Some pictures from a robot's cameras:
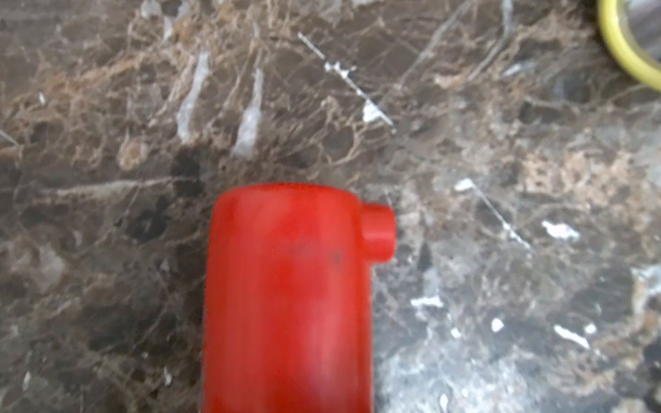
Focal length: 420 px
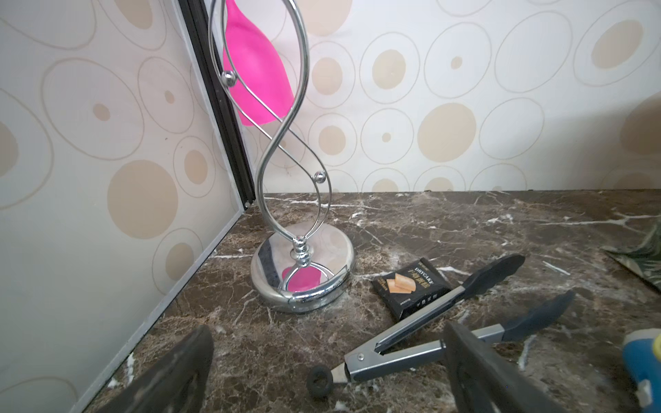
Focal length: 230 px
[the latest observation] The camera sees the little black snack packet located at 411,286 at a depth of 26.2 centimetres.
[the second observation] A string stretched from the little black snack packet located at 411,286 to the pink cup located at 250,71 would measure 30.2 centimetres.
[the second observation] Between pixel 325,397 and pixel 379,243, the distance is 19.9 centimetres.
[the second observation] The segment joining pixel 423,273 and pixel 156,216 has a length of 37.9 centimetres.
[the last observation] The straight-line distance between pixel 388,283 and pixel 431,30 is 38.1 centimetres.
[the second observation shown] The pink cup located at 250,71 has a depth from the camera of 27.8 centimetres.
